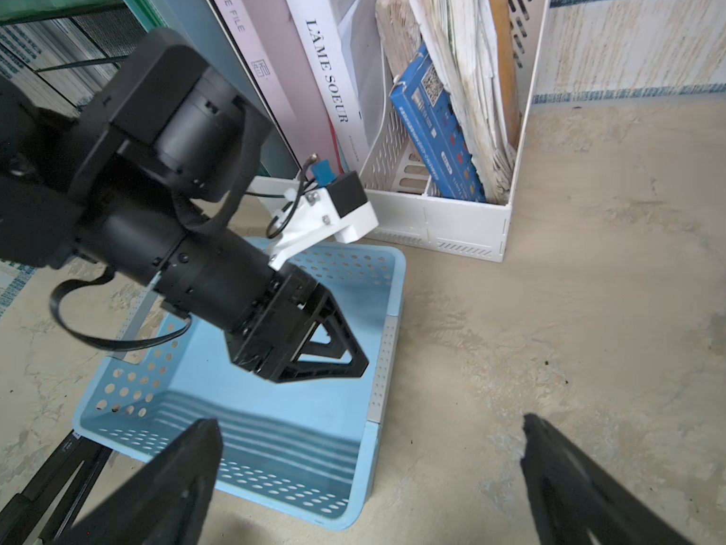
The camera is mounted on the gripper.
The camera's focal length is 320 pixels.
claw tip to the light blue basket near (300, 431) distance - 274mm
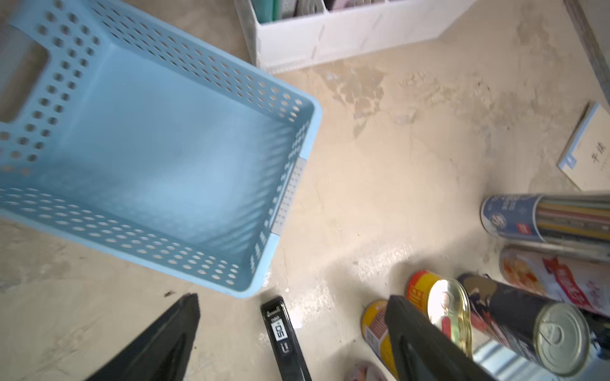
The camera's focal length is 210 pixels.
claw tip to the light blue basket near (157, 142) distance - 281mm
